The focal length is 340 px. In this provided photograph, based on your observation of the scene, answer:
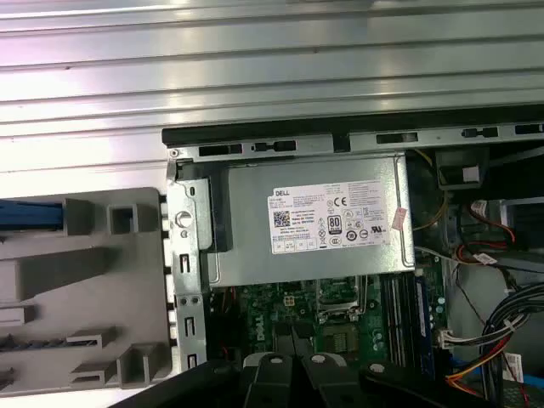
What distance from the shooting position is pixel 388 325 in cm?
35.5

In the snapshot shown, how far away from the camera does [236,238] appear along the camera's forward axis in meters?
0.217

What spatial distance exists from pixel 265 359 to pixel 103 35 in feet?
1.360

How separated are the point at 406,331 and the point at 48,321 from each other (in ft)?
1.254

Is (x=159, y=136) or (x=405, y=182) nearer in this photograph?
(x=405, y=182)

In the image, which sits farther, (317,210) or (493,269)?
(493,269)

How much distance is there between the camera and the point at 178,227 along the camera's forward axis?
0.205m

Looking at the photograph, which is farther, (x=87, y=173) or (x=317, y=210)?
(x=87, y=173)

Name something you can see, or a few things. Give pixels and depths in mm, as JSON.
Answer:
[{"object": "disk", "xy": [30, 215], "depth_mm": 285}]

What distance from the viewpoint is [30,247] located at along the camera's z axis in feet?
1.183

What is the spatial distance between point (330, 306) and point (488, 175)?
19.5cm

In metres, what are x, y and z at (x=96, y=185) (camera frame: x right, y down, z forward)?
(-0.194, -0.025, 0.375)

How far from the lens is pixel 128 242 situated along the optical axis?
1.206 feet

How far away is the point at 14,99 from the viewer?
0.378 meters

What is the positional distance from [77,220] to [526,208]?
0.419 meters

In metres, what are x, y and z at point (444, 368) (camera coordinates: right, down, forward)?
(0.178, 0.164, 0.341)

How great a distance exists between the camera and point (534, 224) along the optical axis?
27.5 cm

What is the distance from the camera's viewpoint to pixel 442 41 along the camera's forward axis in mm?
393
